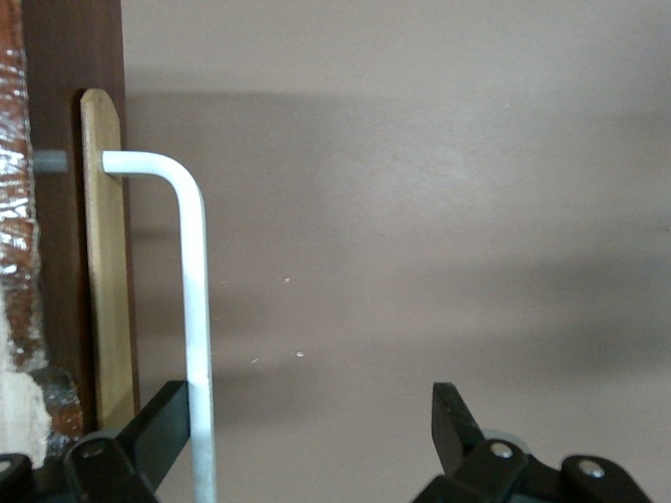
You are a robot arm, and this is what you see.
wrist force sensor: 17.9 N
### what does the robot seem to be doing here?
it looks like it's going for the bent metal handle, maybe to pull or push something open.

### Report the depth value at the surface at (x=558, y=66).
about 31.4 cm

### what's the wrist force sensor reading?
17.9 N

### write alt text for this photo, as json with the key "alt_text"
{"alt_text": "a bent metal handle on a light wooden strip, next to a plain greyish surface, with black gripper parts at the bottom"}

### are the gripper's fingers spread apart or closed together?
the fingers are spread apart.

